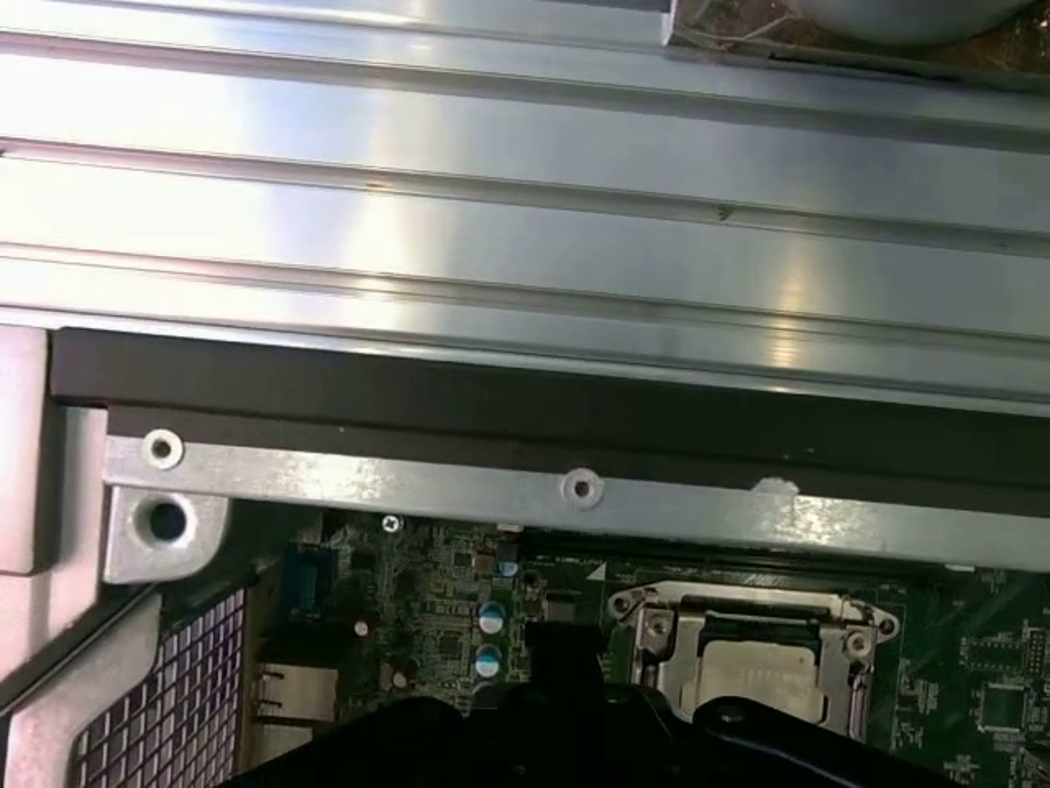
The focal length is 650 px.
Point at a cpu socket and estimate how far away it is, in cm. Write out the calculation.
Position in the image: (793, 652)
Endpoints: (635, 642), (872, 670)
Size in the image = √((872 − 635)² + (670 − 642)²) = 239 px
Actual size ≈ 8.4 cm
Distance = focal length × actual size ÷ size in the image = 650 × 8.4 ÷ 239 = 22.8 cm
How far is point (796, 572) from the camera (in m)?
0.23
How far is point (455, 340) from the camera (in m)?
0.25
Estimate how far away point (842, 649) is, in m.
0.23
